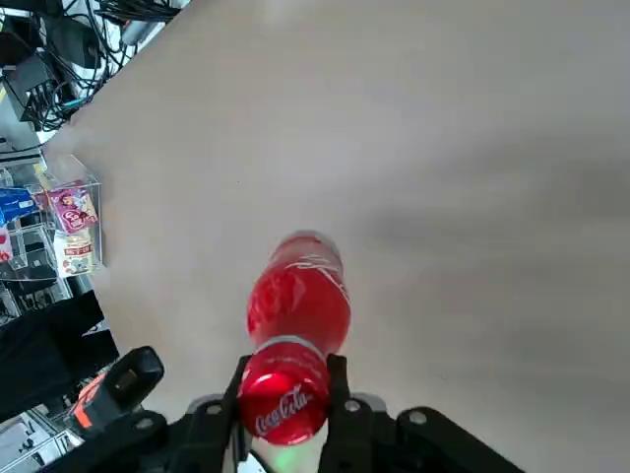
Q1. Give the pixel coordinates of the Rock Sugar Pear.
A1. Not in the image

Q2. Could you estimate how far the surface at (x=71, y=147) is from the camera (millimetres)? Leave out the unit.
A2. 1082

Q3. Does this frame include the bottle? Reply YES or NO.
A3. YES

